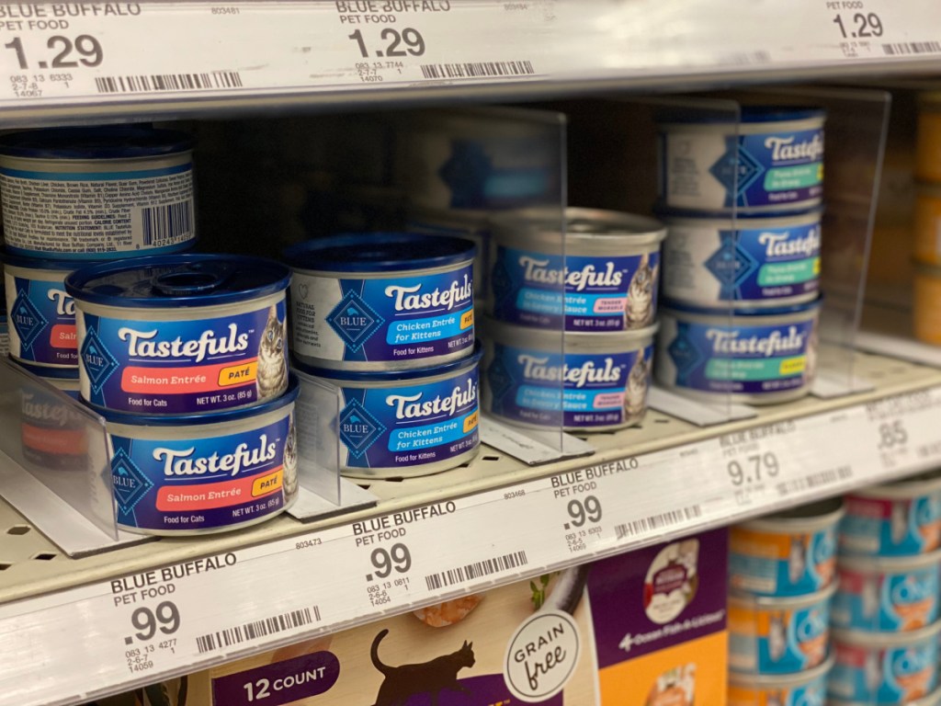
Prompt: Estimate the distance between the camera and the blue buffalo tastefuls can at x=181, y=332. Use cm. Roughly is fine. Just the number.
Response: 52

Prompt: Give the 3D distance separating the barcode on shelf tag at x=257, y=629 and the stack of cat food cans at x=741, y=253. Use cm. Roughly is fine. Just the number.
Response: 25

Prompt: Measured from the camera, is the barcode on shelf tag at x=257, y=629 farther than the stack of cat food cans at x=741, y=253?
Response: no

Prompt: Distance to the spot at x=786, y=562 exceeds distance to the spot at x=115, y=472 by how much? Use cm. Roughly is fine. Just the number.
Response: 16

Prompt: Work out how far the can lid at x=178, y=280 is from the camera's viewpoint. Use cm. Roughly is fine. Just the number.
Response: 55

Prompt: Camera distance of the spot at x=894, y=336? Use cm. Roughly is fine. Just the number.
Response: 78

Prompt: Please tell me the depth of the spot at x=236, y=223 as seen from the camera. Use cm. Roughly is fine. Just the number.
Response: 73

